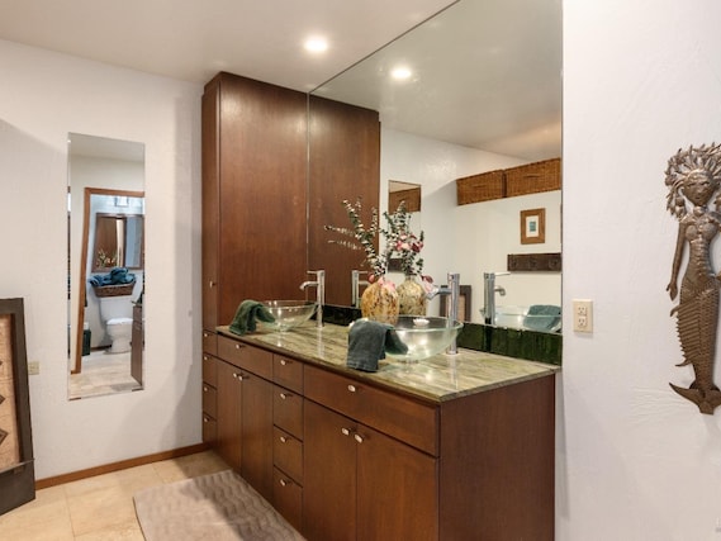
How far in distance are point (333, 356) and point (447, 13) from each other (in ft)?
5.90

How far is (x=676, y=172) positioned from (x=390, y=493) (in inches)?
56.3

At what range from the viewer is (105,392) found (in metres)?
2.95

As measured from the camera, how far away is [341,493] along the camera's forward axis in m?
1.85

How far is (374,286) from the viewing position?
7.63ft

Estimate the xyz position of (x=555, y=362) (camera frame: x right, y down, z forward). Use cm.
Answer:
(78, 37, 182)

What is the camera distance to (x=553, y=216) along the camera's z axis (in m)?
1.87

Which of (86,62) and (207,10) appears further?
(86,62)

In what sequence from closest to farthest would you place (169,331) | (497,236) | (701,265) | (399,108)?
(701,265), (497,236), (399,108), (169,331)

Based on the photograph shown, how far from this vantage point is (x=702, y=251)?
140 cm

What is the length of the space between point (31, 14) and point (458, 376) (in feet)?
9.10

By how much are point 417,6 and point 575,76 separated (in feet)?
3.07

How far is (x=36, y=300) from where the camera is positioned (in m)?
2.72

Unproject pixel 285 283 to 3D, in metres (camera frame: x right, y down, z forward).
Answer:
(-0.55, 0.09, 3.30)

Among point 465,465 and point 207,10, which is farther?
point 207,10

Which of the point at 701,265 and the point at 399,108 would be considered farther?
the point at 399,108

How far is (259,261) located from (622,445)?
7.77 ft

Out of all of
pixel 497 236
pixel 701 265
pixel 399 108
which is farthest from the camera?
pixel 399 108

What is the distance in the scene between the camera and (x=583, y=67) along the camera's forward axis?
1.75m

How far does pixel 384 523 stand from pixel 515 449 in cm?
54

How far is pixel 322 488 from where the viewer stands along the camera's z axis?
1965mm

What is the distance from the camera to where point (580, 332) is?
68.8 inches

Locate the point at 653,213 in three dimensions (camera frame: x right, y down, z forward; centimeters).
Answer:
(98, -19, 154)
